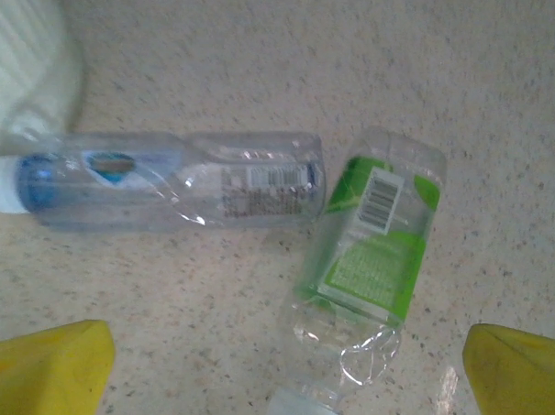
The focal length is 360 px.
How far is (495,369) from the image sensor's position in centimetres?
7.8

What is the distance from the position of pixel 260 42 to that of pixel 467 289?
9.36 inches

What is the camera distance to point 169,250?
0.218m

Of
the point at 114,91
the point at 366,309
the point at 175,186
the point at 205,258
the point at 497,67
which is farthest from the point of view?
the point at 497,67

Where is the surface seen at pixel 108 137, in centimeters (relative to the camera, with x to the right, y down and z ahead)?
(-9.1, -3.8, 19.3)

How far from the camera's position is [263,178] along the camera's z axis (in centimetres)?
18.3

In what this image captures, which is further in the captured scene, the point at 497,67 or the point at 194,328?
the point at 497,67

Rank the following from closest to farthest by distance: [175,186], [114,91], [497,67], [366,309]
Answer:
[366,309], [175,186], [114,91], [497,67]

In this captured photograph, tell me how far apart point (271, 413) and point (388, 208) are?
0.359 feet

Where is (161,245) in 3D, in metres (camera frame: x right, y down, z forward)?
(-0.071, 0.023, 0.220)

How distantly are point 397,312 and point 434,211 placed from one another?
57mm

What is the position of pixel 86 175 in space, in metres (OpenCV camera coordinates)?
(-0.100, -0.017, 0.187)

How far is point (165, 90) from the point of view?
10.49 inches

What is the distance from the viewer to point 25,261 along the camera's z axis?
0.696 feet

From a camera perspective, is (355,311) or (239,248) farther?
(239,248)

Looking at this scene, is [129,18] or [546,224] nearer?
[546,224]

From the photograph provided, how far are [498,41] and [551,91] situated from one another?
0.202 ft

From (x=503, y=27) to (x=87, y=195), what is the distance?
358 millimetres

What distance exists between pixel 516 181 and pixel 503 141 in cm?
3.4

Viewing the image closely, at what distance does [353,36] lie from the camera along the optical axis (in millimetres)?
298

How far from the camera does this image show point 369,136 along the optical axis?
0.635ft

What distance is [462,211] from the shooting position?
0.779 feet

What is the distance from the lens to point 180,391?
0.618ft
